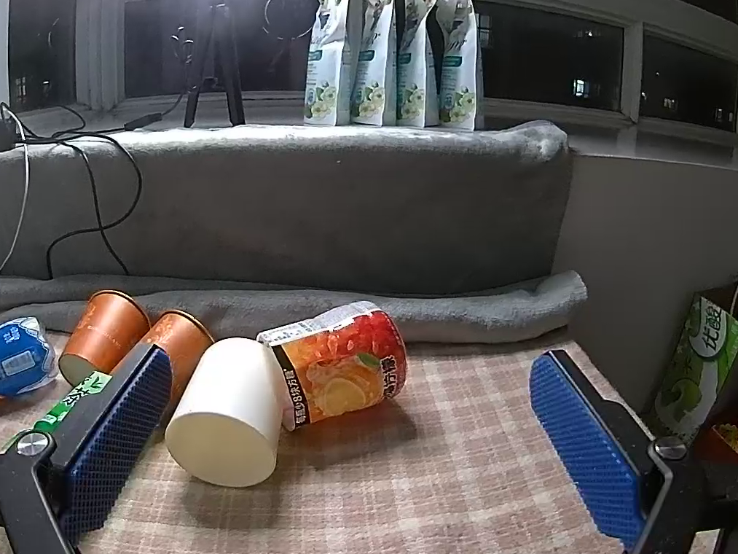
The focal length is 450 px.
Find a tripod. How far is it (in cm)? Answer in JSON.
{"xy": [218, 41], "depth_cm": 48.0}
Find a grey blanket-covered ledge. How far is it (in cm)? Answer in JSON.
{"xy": [272, 208], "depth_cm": 44.8}
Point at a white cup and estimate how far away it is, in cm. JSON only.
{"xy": [229, 432], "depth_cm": 24.8}
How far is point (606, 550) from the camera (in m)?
0.192
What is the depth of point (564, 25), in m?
1.155
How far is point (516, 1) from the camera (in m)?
1.114
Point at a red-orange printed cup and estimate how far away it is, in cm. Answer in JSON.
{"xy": [344, 369], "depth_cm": 30.7}
